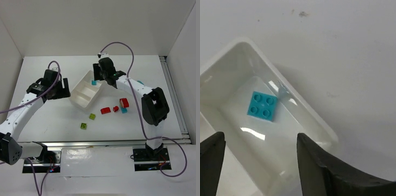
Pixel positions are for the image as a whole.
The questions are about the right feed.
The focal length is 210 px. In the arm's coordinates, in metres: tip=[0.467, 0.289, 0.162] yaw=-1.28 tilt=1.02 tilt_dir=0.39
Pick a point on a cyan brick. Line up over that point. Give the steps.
Cyan brick: pixel (263, 105)
Spot straight below the gripper: (280, 139)
Error right in the image ≈ -0.019 m
Error up in the image ≈ 0.041 m
Image right, in the arm's axes = (cos(yaw), sin(yaw)) = (cos(-1.28), sin(-1.28)) = (0.287, -0.958)
Image up, in the arm's axes = (-sin(yaw), cos(yaw)) = (0.958, 0.287)
Move = error right × image right + error up × image up = -0.019 × (0.287, -0.958) + 0.041 × (0.958, 0.287) = (0.034, 0.030) m
New position = tip + move = (0.467, 0.289) + (0.034, 0.030) = (0.501, 0.319) m
Length of the move = √(0.034² + 0.030²) = 0.045 m
Lined up before moving (within 0.02 m)? 0.045 ≥ 0.02, so no
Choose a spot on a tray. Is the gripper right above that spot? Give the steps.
Tray: pixel (304, 105)
Spot straight below the gripper: (280, 139)
Error right in the image ≈ 0.031 m
Error up in the image ≈ 0.028 m
Image right, in the arm's axes = (cos(yaw), sin(yaw)) = (cos(-1.28), sin(-1.28)) = (0.287, -0.958)
Image up, in the arm's axes = (-sin(yaw), cos(yaw)) = (0.958, 0.287)
Move = error right × image right + error up × image up = 0.031 × (0.287, -0.958) + 0.028 × (0.958, 0.287) = (0.036, -0.022) m
New position = tip + move = (0.467, 0.289) + (0.036, -0.022) = (0.503, 0.267) m
Length of the move = √(0.036² + (-0.022)²) = 0.042 m
Lined up (within 0.02 m)? 0.042 ≥ 0.02, so no
